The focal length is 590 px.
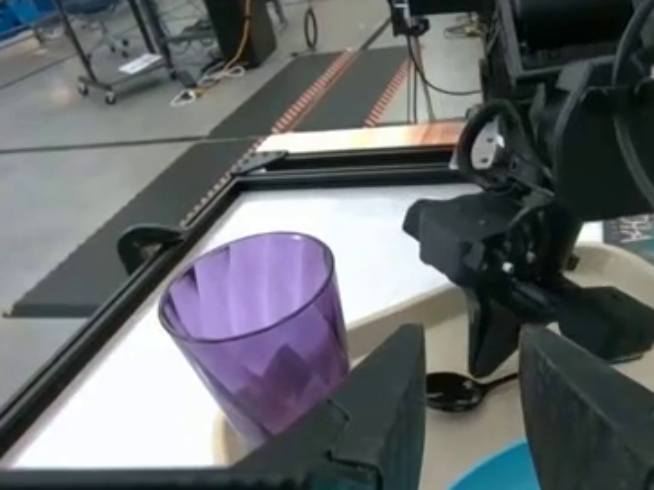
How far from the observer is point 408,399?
7.6 cm

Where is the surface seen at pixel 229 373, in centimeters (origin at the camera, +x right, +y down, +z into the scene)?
(-4.6, 6.3, 29.6)

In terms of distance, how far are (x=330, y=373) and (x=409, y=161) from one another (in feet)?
1.542

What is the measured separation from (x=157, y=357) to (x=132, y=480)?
0.533 metres

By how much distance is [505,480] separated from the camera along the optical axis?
31.8 cm

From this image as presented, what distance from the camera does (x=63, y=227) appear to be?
9.259 feet

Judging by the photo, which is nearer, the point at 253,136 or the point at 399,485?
the point at 399,485

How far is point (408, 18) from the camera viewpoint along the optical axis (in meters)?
1.085

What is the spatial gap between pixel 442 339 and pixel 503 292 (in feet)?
0.404

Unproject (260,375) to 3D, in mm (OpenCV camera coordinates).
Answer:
(-32, 65, 297)

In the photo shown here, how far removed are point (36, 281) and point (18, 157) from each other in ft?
5.291

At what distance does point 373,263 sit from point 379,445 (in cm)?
52.3

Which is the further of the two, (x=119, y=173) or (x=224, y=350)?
(x=119, y=173)

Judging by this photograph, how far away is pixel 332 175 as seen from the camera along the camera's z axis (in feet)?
2.451

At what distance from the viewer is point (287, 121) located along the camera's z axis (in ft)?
10.887

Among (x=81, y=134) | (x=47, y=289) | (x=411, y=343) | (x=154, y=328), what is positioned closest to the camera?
(x=411, y=343)

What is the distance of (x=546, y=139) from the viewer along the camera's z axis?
0.293 metres

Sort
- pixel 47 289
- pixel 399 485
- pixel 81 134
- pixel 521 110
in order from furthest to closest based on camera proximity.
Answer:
1. pixel 81 134
2. pixel 47 289
3. pixel 521 110
4. pixel 399 485

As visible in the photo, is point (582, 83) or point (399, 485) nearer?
point (399, 485)

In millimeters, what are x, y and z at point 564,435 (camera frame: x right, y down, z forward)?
(33, 26, 76)

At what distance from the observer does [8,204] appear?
3188 mm

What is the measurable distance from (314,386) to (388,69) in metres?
3.567

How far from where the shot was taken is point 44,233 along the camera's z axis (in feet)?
9.227
